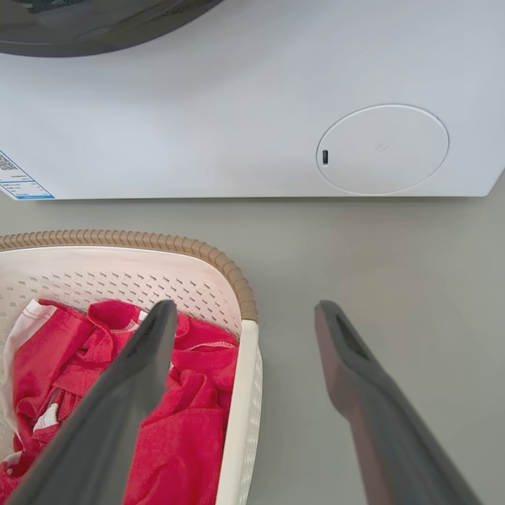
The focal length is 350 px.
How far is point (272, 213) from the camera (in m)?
0.406
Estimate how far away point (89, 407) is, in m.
0.068
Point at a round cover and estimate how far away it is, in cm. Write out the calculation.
Position in the image: (383, 148)
Edge pixels: (317, 149), (447, 149)
Apparent span = 447 - 317 = 130 px
Physical span ≈ 9.9 cm
Distance from the camera = focal length × physical span / apparent span = 350 × 9.9 / 130 = 26.7 cm
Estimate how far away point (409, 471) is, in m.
0.059
